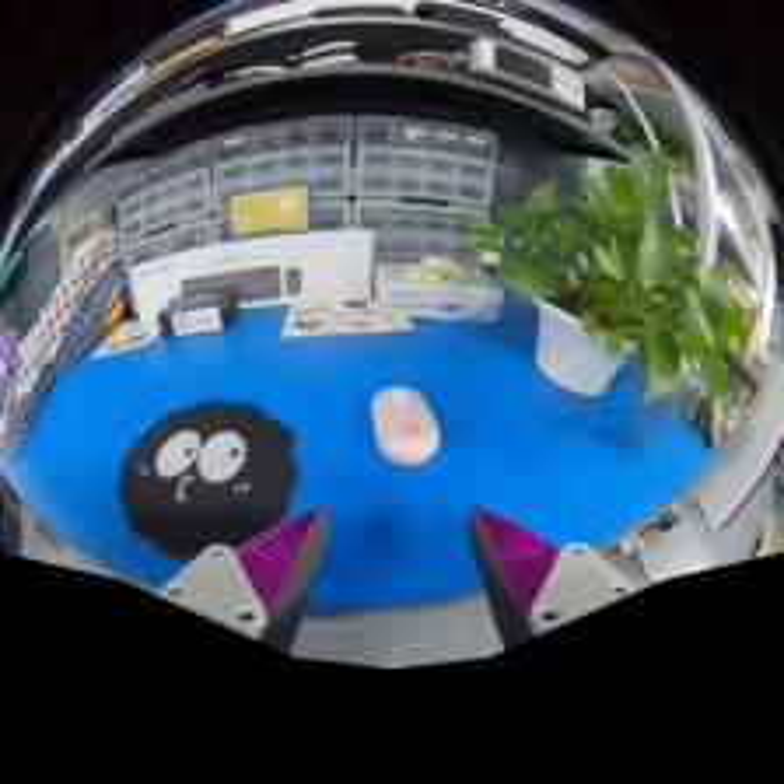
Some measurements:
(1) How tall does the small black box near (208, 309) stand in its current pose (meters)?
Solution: 0.054 metres
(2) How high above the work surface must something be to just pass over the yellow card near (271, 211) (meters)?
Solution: 0.218 metres
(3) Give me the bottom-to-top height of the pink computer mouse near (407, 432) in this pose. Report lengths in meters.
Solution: 0.033 metres
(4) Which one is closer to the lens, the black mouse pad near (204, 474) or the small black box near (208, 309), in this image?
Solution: the black mouse pad
